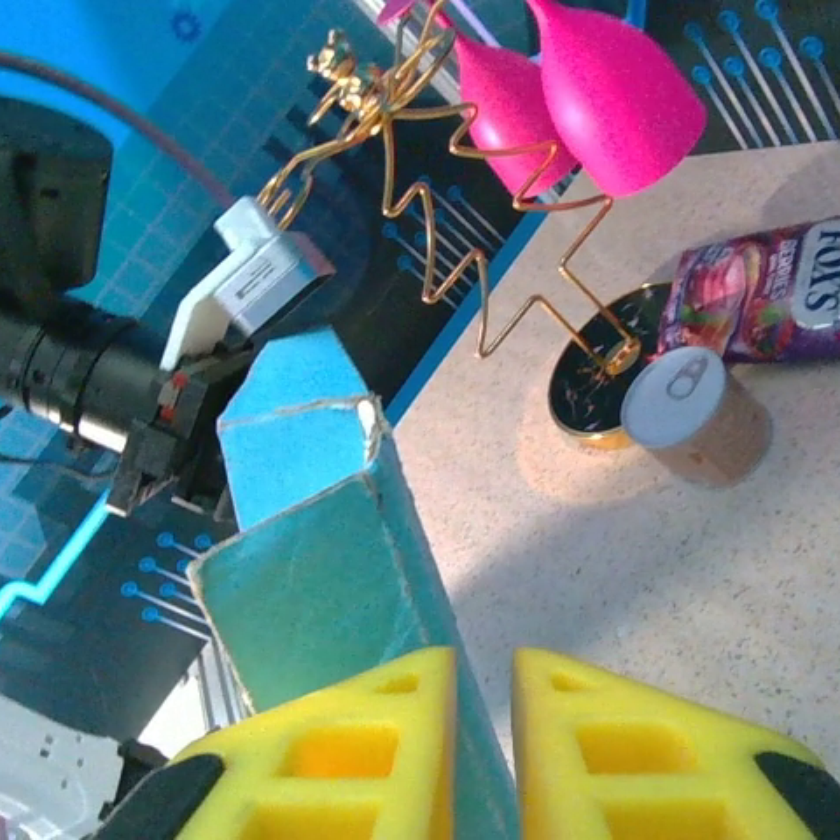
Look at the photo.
Operator: Tell me how much farther the gripper must advance to line up with the candy packet. Report lengths in cm.
Robot: 36.5
Operator: Left of the end effector or right of it, where's the candy packet?
Robot: right
Operator: How far ahead of your fingertips is the small beige can, counting only the way the gripper faces? Report lengths in cm.
Robot: 31.4
Operator: Looking at the image, how far left or right of the fingertips is the small beige can? Report lengths in cm. Use signs: + is left.
Robot: -13.1
